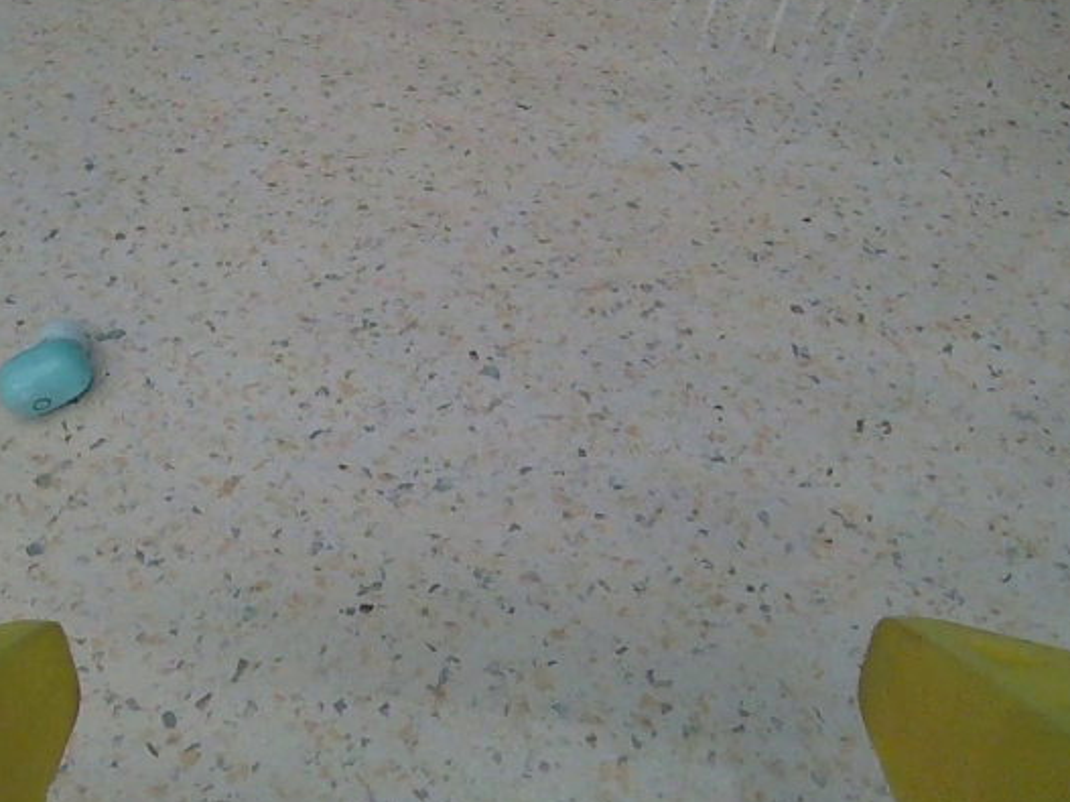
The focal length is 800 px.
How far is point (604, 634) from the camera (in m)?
0.166
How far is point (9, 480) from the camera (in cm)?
18.4
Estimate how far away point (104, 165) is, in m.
0.253
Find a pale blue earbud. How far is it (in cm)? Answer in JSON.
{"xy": [45, 374], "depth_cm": 18.8}
